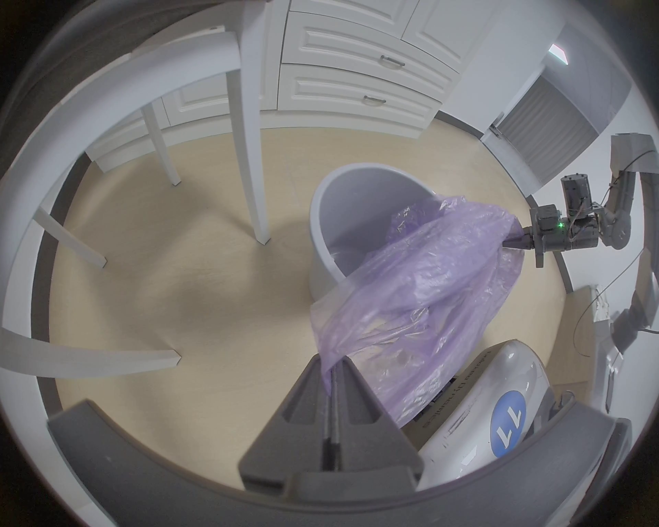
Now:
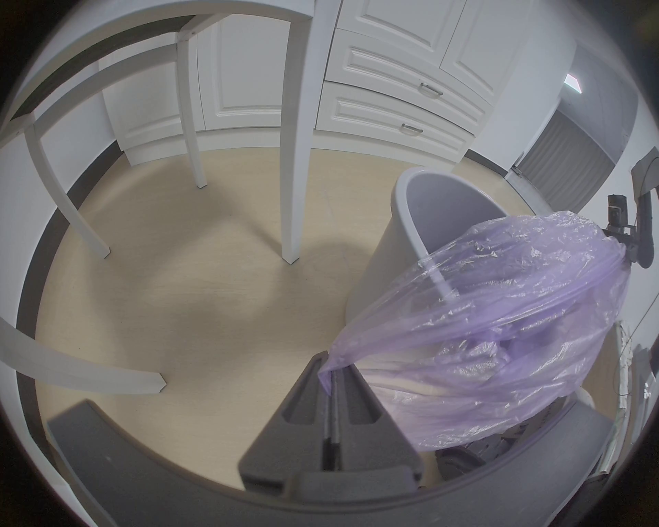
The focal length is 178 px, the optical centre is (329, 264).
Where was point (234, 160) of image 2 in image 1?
[202, 151]
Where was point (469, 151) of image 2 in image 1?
[440, 114]
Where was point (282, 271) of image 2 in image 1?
[258, 251]
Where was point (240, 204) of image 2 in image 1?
[214, 196]
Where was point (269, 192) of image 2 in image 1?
[238, 181]
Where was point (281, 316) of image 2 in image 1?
[261, 288]
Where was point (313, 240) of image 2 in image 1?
[281, 221]
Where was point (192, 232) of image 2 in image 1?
[177, 229]
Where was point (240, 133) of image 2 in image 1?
[204, 123]
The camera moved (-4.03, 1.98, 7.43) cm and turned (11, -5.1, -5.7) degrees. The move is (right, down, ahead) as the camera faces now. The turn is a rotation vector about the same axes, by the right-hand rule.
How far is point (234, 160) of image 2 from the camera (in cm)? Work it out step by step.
In image 1: (202, 151)
Lens distortion: too large to triangulate
Depth: about 51.4 cm
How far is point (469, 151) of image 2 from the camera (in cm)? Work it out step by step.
In image 1: (440, 114)
Lens distortion: too large to triangulate
Depth: about 122.9 cm
